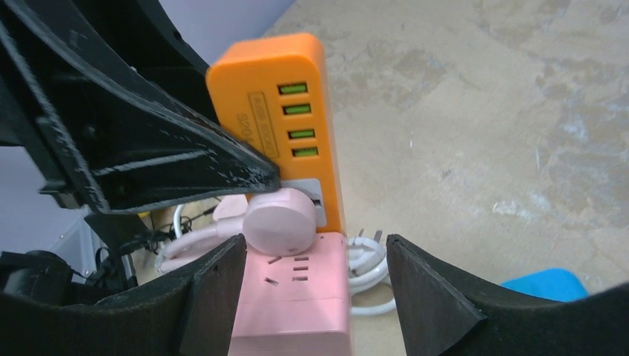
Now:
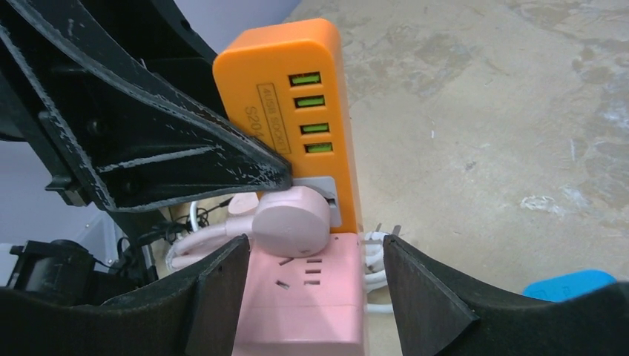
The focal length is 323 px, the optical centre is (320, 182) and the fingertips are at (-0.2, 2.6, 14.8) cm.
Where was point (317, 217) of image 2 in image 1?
[304, 217]
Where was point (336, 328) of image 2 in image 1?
[324, 319]
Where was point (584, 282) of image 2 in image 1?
[549, 279]
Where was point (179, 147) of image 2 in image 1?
[172, 151]
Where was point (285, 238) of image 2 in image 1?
[275, 237]
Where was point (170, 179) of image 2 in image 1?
[163, 182]
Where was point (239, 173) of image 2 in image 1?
[230, 176]
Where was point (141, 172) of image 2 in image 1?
[134, 176]
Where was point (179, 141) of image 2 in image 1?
[172, 145]
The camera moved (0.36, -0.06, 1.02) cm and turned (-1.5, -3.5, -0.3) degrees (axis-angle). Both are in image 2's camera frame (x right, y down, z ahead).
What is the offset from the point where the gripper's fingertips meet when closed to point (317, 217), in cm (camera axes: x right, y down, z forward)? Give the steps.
In image 1: (304, 217)
Lens distortion: small
With the camera's turn undone = (304, 217) rotated by (1.5, 3.5, 0.3) degrees = (324, 208)
Shift in y = 208 - 217 = -9 px, too small to triangulate
Estimated depth ≈ 14.3 cm
Right of the camera = (x - centre x) × depth / focal length = (317 - 320) × 14.3 / 323 = -0.1 cm
Down from the camera = (y - centre y) × depth / focal length = (217 - 182) × 14.3 / 323 = 1.5 cm
Offset = (right, down, depth) - fingertips = (-0.1, 1.5, 14.3) - (-0.2, 2.6, 14.8) = (0.1, -1.1, -0.5) cm
If I closed now, would that point be between the fingertips? maybe
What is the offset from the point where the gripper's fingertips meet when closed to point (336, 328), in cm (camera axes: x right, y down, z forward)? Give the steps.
In image 1: (324, 319)
Lens distortion: too large to triangulate
Estimated depth ≈ 13.0 cm
Right of the camera = (x - centre x) × depth / focal length = (336 - 320) × 13.0 / 323 = 0.6 cm
Down from the camera = (y - centre y) × depth / focal length = (328 - 182) × 13.0 / 323 = 5.9 cm
Offset = (right, down, depth) - fingertips = (0.6, 5.9, 13.0) - (-0.2, 2.6, 14.8) = (0.8, 3.3, -1.8) cm
If I closed now, would that point be between the fingertips? maybe
